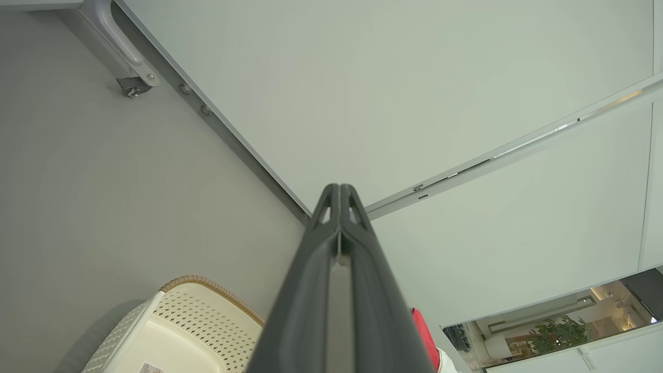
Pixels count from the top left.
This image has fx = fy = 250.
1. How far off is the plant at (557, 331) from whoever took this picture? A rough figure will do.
359 centimetres
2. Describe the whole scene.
The view is tilted, with large pale panels and metal rails filling much of the upper part and a plain grey surface on the left. A gripper reaches up from the bottom centre, between a cream perforated basket and something red and white. At the lower right, an opening shows a green plant and part of a room beyond.
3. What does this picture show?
A dark grey two-fingered gripper points into a tilted view of pale panels and a grey surface, with a cream perforated basket near the bottom.
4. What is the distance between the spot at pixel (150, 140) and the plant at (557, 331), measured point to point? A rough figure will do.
537 centimetres
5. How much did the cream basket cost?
The photo can't tell me its price.
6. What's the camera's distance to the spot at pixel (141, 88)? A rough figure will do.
61 centimetres
